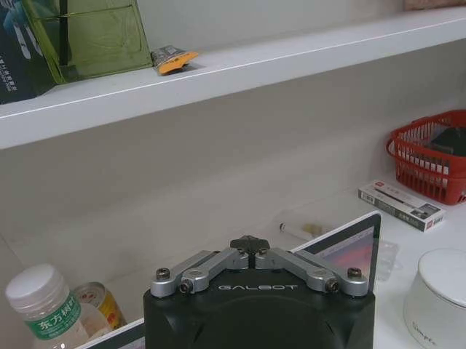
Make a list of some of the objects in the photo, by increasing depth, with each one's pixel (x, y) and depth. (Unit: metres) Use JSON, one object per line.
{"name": "black box", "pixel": [25, 73], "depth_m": 0.203}
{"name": "clear plastic bottle", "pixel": [40, 294], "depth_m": 0.242}
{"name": "green transparent container", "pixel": [78, 39], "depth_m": 0.252}
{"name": "clear plastic bottle", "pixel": [95, 323], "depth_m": 0.285}
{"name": "white round canister", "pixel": [435, 310], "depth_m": 0.309}
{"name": "yellow can", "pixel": [95, 294], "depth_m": 0.374}
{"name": "clear plastic package", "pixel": [387, 251], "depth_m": 0.467}
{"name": "white pen box", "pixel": [422, 215], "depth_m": 0.509}
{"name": "red plastic basket", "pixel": [439, 176], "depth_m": 0.524}

